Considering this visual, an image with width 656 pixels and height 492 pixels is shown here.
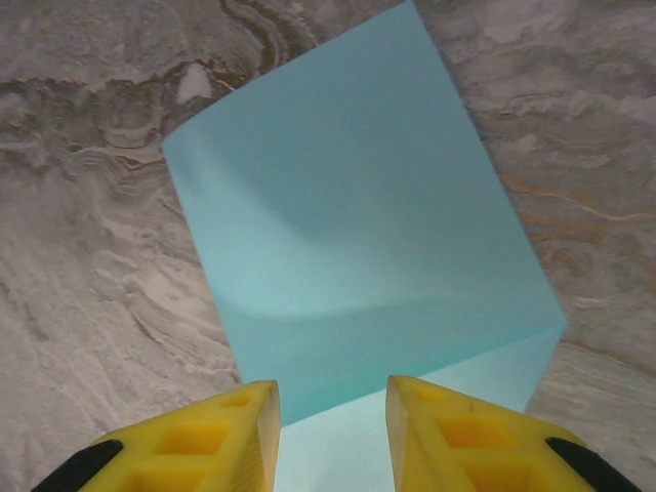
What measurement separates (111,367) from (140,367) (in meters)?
0.023

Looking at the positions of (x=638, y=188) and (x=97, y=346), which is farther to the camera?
(x=97, y=346)

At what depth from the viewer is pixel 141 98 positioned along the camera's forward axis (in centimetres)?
19.6

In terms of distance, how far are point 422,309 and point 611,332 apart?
4.7 cm

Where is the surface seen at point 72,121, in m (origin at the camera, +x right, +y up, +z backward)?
(-0.146, 0.071, -0.226)

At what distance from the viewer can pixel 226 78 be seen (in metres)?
0.168

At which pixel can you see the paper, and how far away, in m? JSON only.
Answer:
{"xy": [359, 236], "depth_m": 0.130}

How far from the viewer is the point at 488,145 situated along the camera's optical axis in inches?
4.53

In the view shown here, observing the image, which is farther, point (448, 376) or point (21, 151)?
point (21, 151)

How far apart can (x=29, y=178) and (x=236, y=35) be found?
0.173 meters

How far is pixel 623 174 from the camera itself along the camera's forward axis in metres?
0.099

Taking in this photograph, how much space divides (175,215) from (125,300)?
51mm

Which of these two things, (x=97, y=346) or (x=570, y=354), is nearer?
(x=570, y=354)

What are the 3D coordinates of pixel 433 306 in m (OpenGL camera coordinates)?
(0.031, -0.018, -0.119)

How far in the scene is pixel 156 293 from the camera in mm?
180

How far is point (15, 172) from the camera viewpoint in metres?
0.254

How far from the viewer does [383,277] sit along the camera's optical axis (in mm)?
126

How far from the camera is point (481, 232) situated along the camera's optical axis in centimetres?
11.4
